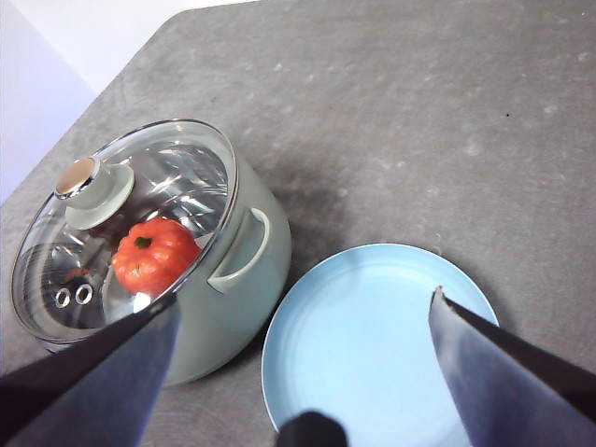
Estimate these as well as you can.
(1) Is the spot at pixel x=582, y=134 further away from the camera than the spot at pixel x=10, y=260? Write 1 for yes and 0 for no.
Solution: 0
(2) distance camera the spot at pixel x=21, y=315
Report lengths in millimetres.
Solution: around 365 mm
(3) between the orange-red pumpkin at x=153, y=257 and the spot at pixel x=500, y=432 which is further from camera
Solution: the orange-red pumpkin at x=153, y=257
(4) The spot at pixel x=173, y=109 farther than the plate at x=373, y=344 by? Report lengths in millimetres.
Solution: around 370 mm
